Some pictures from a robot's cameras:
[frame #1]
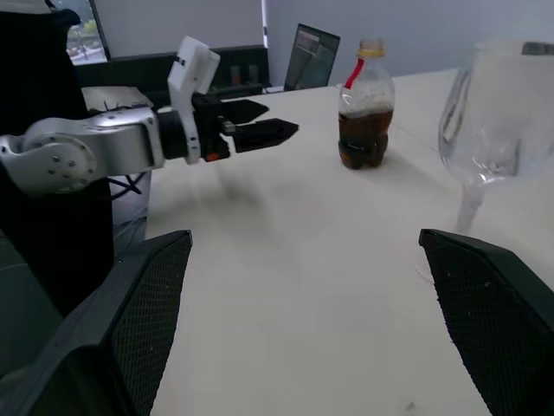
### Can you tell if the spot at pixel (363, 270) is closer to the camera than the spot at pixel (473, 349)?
nope

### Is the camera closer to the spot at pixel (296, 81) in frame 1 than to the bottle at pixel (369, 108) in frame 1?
nope

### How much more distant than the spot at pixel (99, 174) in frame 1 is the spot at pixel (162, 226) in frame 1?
52 millimetres

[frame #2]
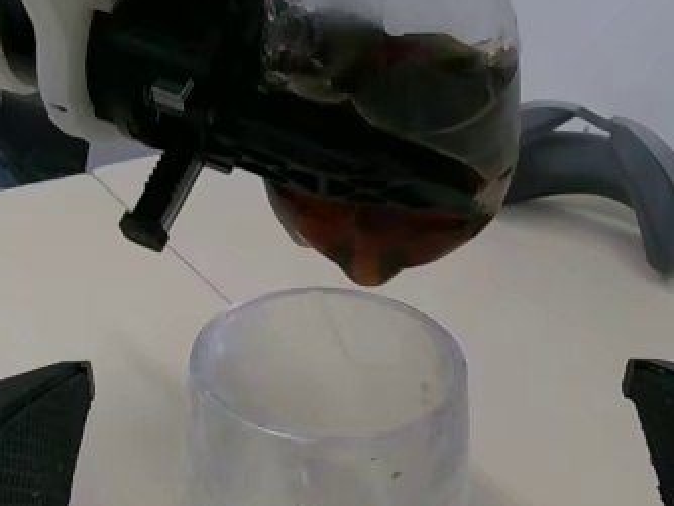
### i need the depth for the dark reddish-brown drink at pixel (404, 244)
229 millimetres

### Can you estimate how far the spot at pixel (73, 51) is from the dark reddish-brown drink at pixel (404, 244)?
105 millimetres

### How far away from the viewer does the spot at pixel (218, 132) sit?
215 millimetres

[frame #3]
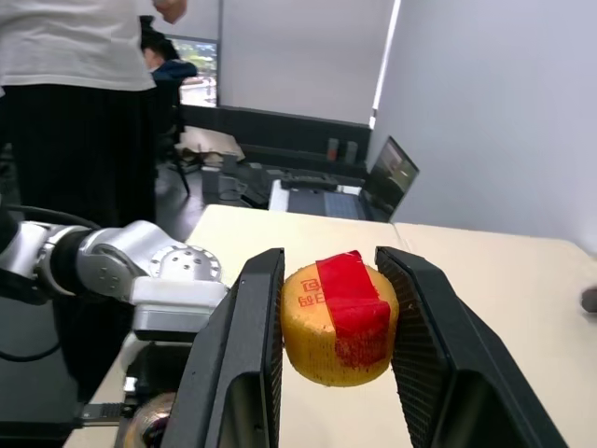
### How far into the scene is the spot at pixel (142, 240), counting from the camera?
301 millimetres

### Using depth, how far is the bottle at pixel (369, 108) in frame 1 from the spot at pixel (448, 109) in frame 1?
175 millimetres

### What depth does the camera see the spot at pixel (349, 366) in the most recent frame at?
77 millimetres

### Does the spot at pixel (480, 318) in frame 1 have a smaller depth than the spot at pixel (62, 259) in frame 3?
yep

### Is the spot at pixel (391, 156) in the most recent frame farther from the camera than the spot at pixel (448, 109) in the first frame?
yep

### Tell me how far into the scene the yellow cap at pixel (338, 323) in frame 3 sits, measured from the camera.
74 millimetres

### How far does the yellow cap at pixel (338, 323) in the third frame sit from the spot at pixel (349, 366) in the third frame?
10 millimetres

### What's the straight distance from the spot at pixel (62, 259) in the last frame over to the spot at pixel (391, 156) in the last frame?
853 millimetres

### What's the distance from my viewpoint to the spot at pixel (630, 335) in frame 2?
521 millimetres

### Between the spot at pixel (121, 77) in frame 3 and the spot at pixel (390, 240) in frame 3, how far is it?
676 millimetres

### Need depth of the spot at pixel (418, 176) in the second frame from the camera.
209 millimetres

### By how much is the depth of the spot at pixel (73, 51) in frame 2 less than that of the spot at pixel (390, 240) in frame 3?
500 millimetres

